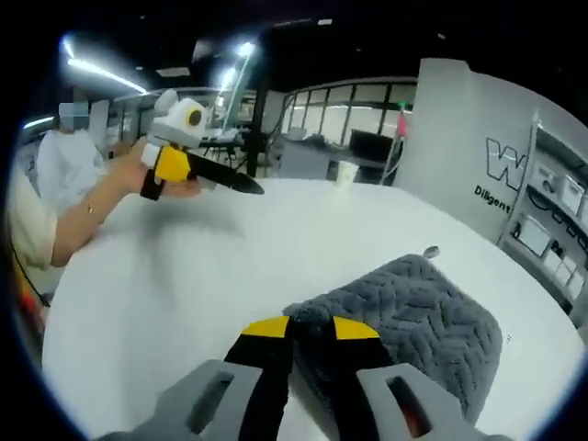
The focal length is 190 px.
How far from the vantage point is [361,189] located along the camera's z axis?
27.48 inches

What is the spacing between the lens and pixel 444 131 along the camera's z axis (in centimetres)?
172.6

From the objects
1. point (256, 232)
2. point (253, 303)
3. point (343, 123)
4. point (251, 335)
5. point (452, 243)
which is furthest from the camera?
point (343, 123)

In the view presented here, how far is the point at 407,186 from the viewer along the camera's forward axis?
2.307m

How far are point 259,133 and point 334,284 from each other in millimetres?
540

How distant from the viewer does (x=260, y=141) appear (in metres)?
0.586

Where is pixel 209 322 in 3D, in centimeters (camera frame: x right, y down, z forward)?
(-8.8, 8.6, 15.0)

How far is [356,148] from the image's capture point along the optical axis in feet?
11.160

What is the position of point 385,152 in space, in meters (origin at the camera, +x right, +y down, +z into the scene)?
(1.351, -1.286, 2.870)

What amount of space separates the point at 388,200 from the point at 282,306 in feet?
1.911

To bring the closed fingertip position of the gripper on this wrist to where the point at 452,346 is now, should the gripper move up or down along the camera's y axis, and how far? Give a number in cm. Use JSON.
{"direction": "down", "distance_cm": 3.2}

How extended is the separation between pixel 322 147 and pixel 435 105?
1.671 meters

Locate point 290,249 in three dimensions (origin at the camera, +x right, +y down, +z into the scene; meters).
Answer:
(-0.020, 0.030, 0.282)

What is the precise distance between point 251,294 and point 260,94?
60.0 cm

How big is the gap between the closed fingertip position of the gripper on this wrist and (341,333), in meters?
0.045

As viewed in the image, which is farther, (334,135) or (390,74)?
(334,135)

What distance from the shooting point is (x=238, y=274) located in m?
0.216

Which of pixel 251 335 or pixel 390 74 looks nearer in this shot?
pixel 251 335

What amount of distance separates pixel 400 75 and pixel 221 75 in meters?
4.525

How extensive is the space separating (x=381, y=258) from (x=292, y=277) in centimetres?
16.1

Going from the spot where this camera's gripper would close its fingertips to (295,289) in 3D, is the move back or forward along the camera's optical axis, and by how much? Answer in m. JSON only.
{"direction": "forward", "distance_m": 0.085}

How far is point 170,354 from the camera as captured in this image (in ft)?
0.353

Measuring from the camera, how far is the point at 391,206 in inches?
23.22

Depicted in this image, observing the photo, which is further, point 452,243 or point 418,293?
point 452,243

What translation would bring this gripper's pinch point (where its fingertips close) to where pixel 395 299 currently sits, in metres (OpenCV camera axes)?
(0.066, 0.005, 0.017)

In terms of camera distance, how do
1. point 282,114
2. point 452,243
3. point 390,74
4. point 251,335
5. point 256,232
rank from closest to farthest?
point 251,335 < point 256,232 < point 452,243 < point 390,74 < point 282,114

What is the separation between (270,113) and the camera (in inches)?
215.24
